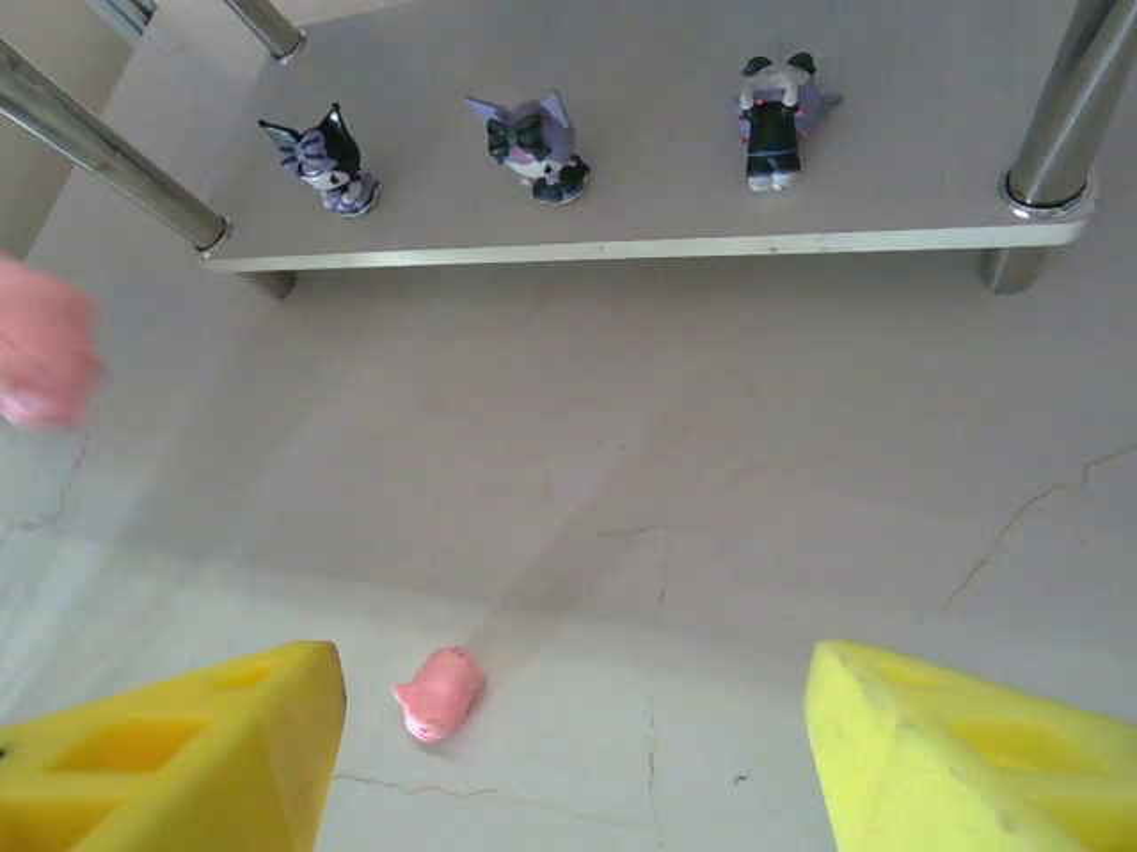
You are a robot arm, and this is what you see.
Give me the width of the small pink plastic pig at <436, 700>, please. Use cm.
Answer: approximately 4.3 cm
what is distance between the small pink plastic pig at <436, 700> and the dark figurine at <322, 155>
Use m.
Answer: approximately 0.285 m
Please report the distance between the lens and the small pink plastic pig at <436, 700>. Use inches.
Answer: approximately 13.2 in
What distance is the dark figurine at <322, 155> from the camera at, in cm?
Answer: approximately 36.6 cm
